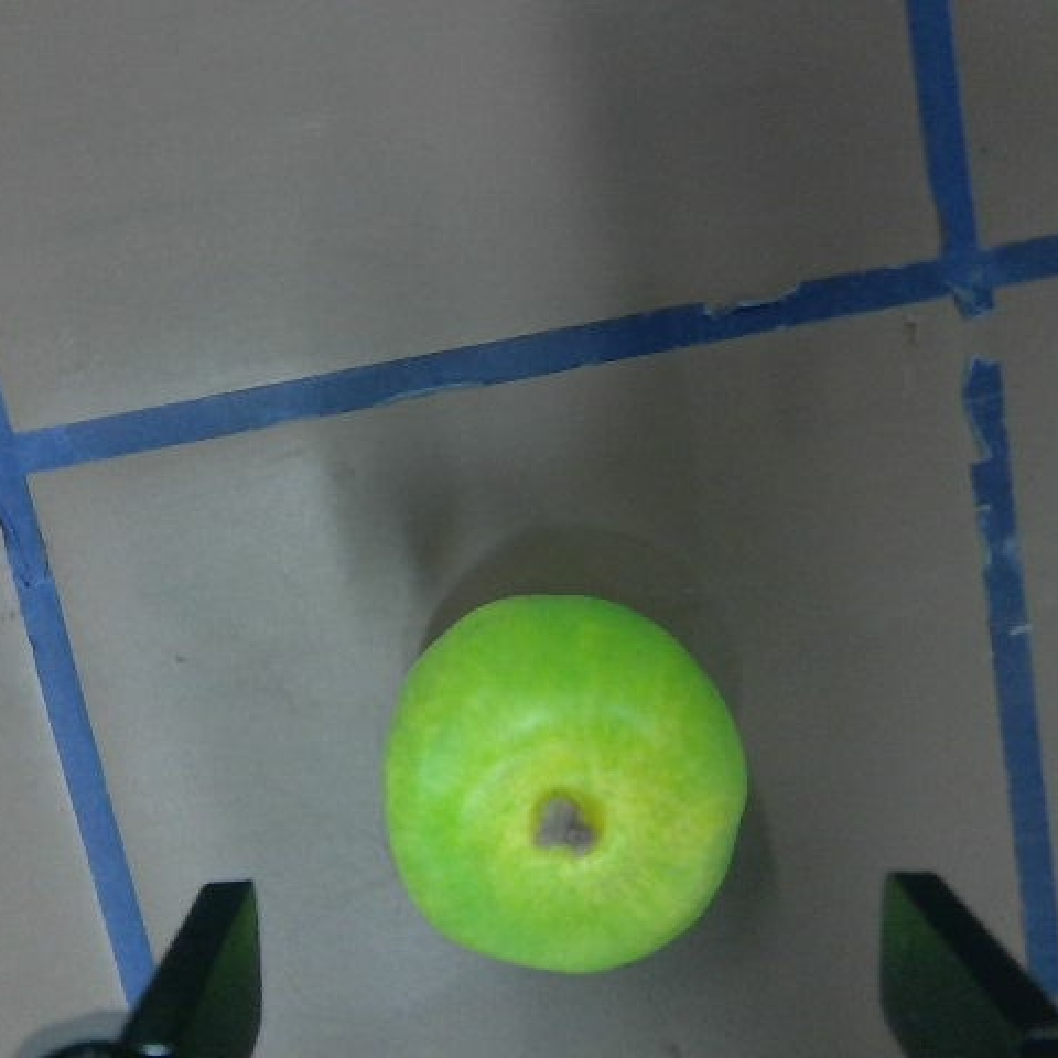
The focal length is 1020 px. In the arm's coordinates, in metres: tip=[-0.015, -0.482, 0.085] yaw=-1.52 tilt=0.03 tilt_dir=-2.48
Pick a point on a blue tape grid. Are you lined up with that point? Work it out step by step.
Blue tape grid: at (966, 274)
Spot straight below the gripper: (547, 806)
Error right in the image ≈ 0.105 m
Error up in the image ≈ 0.105 m
Image right, in the arm's axes = (cos(yaw), sin(yaw)) = (cos(-1.52), sin(-1.52)) = (0.051, -0.999)
Image up, in the arm's axes = (-sin(yaw), cos(yaw)) = (0.999, 0.051)
Move = error right · image right + error up · image up = 0.105 · (0.051, -0.999) + 0.105 · (0.999, 0.051) = (0.110, -0.100) m
Target = tip + move = (-0.015, -0.482) + (0.110, -0.100) = (0.095, -0.582) m
Distance to move = √(0.110² + (-0.100)²) = 0.149 m
Lined up (within 0.02 m)? 0.149 ≥ 0.02, so no
